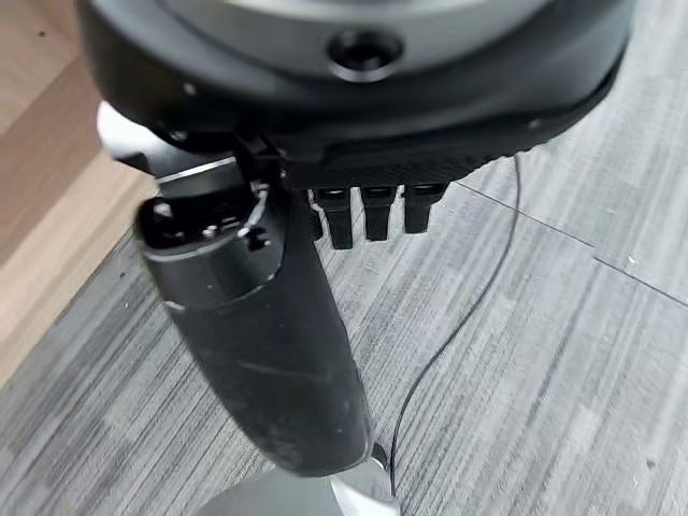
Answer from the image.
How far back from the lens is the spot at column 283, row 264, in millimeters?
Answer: 74 mm
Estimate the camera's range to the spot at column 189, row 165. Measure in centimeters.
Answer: 6.6 cm
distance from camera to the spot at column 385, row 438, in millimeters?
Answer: 555 mm
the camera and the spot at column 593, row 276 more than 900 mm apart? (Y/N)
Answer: N
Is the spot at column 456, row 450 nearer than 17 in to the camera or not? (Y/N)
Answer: N
